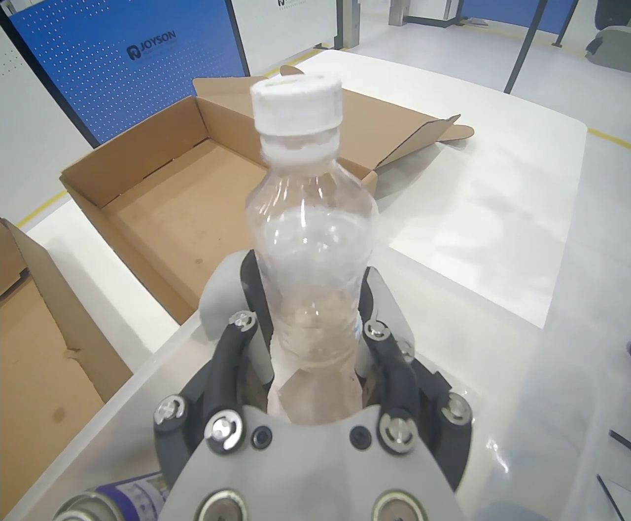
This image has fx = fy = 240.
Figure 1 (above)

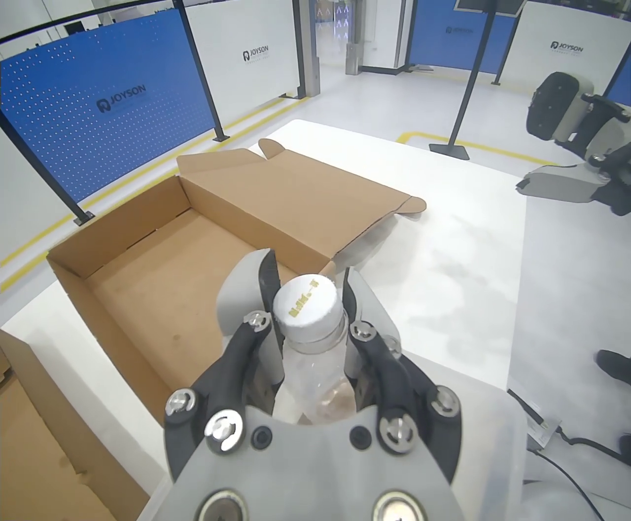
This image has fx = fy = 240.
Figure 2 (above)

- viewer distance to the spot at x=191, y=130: 86 in
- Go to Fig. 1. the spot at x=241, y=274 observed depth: 5 in
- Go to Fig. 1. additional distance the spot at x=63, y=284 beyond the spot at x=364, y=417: 7 in
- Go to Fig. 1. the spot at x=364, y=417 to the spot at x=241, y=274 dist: 3 in
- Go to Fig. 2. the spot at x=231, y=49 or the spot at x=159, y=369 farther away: the spot at x=231, y=49
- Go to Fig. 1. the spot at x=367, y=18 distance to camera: 124 in
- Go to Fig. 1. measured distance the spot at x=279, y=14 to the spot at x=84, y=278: 120 in
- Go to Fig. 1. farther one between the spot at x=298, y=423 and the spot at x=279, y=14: the spot at x=279, y=14
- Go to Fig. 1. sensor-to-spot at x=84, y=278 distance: 11 in
